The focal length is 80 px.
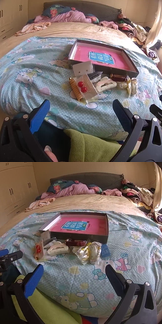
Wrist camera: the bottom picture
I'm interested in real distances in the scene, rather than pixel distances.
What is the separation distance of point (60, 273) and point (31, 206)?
1201 millimetres

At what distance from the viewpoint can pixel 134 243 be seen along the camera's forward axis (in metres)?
0.259

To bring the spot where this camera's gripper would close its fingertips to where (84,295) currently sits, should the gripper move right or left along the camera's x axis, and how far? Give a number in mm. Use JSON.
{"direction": "right", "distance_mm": 22}

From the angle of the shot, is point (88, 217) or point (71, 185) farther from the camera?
point (71, 185)

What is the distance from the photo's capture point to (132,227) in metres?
0.319

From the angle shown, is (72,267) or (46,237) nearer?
(72,267)

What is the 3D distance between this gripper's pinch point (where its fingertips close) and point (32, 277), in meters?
0.074

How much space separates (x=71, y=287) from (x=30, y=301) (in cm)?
13.8

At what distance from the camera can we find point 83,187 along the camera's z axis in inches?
49.58

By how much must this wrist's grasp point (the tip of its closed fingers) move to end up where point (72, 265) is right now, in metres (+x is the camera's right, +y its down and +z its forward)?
(-0.014, 0.029, 0.096)

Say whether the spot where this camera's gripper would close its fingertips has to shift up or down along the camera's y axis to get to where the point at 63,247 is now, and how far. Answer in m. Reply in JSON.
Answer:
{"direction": "up", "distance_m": 0.024}

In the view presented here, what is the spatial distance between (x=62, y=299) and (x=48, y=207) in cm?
92.4

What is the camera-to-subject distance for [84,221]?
1.320 feet

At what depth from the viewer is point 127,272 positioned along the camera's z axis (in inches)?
7.20

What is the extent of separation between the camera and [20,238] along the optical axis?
0.343 metres

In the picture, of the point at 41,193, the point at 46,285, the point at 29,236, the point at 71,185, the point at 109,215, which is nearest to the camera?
the point at 46,285

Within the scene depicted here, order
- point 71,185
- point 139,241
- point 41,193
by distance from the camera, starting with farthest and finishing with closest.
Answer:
point 41,193 → point 71,185 → point 139,241

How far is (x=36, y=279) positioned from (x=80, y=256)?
15.3 cm

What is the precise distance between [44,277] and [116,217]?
48.1 cm

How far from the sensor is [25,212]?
867mm

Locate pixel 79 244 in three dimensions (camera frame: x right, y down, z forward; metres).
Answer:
(-0.005, 0.004, 0.242)

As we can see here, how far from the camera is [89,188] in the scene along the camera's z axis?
130.9 centimetres

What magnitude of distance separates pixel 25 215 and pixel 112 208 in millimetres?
995

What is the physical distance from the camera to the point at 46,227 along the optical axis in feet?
1.189

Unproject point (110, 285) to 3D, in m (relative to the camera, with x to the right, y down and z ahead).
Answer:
(0.081, 0.112, 0.169)

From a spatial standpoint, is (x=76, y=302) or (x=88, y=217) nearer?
(x=76, y=302)

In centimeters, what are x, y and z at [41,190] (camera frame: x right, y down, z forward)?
(-143.3, -199.2, 210.6)
